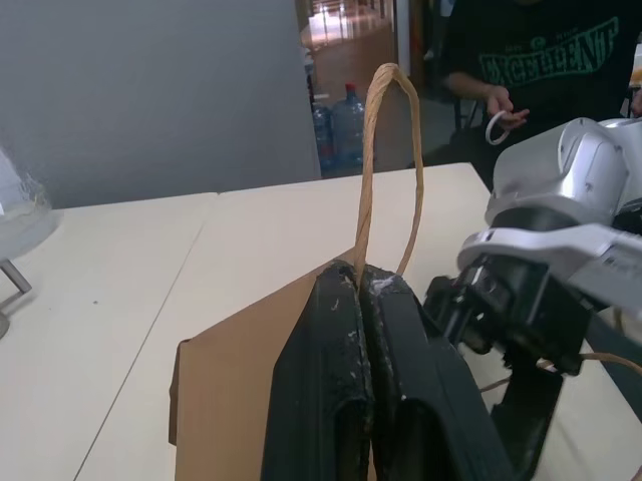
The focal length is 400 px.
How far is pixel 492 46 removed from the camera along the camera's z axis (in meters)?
0.951

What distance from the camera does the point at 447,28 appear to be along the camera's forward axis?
40.51 inches

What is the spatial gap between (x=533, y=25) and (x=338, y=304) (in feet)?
3.569

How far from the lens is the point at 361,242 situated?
0.101 metres

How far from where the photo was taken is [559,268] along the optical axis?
0.165 metres

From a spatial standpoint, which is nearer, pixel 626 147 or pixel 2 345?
pixel 626 147

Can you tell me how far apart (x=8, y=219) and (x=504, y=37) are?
1.067m

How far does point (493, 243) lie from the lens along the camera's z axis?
0.592ft

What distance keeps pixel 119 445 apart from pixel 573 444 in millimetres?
317

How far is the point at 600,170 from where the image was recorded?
19.4cm

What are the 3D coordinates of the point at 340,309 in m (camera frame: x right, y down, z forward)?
(0.004, 0.012, 0.073)

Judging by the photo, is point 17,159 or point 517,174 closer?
point 517,174

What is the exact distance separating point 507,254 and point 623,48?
102.8 cm

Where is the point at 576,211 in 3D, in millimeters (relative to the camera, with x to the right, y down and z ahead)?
(123, -16, 186)

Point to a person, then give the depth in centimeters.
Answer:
(537, 60), 92.1 centimeters

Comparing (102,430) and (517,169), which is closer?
(517,169)

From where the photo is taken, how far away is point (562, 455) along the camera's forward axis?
0.241m

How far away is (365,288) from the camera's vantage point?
0.266ft
